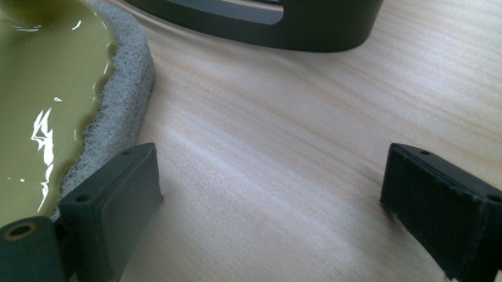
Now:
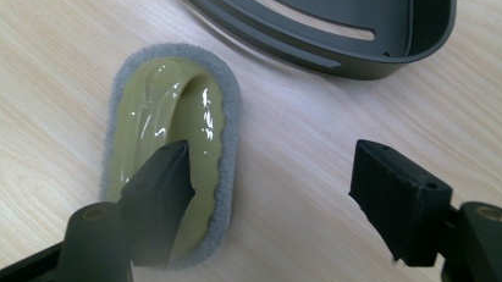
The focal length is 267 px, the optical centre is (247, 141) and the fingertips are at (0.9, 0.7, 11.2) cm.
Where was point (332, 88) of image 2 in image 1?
[284, 62]
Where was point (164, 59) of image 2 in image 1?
out of view
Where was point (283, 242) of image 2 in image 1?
out of view
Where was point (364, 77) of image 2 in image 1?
[323, 46]
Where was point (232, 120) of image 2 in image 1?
[126, 72]
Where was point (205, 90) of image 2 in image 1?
[79, 23]
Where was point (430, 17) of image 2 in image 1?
out of view
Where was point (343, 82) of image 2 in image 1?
[298, 55]
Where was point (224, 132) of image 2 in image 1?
[106, 83]
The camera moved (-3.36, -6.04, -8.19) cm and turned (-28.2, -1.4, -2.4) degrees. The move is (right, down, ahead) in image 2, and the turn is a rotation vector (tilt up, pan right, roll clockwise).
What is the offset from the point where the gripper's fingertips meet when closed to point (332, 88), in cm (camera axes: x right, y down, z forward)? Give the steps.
Match in image 1: (284, 62)
Lens distortion: small
With the camera's turn undone = (284, 62) rotated by (28.2, 1.4, 2.4) degrees = (313, -121)
Parallax in y = -121 − 88 = -209 px
Pixels from centre = -121 − 141 = -262 px
Depth = (focal length × move down − pixels from centre × move ahead) / parallax = (267 × (-6.04) − (-262) × (-8.19)) / (-209) = (-1612.68 − 2145.78) / (-209) = -3758.46 / (-209) = 18.0 cm
Right of the camera = (x − centre x) × depth / focal length = (332 − 247) × 18.0 / 267 = 5.7 cm
Down from the camera = (y − centre y) × depth / focal length = (88 − 141) × 18.0 / 267 = -3.6 cm
From the fingertips = (right, down, depth) − fingertips = (5.7, -3.6, 18.0) − (0.9, 0.7, 11.2) = (4.8, -4.3, 6.8) cm
Between the fingers? no
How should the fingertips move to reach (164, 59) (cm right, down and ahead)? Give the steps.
Match in image 1: out of view, so can't triangulate
Depth by eye ≈ 13.8 cm
Right of the camera = (x − centre x) × depth / focal length = (164 − 247) × 13.8 / 267 = -4.3 cm
Down from the camera = (y − centre y) × depth / focal length = (59 − 141) × 13.8 / 267 = -4.2 cm
From the fingertips = (right, down, depth) − fingertips = (-4.3, -4.2, 13.8) − (0.9, 0.7, 11.2) = (-5.2, -4.9, 2.6) cm
Between the fingers? no
